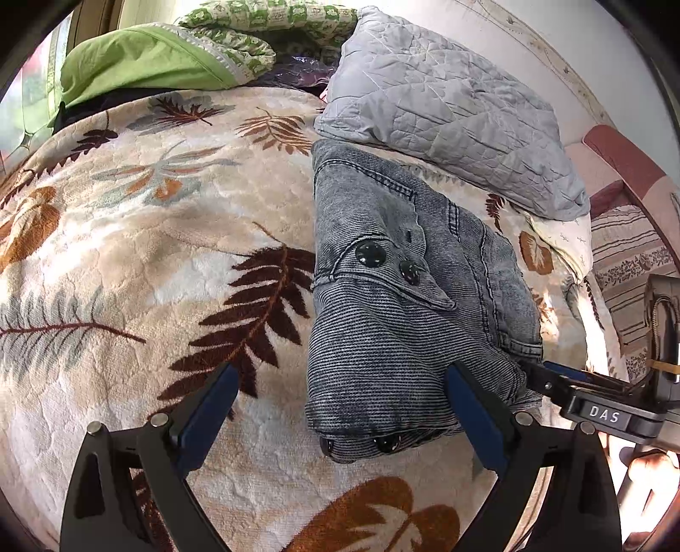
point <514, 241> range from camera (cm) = 36.1
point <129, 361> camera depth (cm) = 10.3
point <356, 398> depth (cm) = 9.0
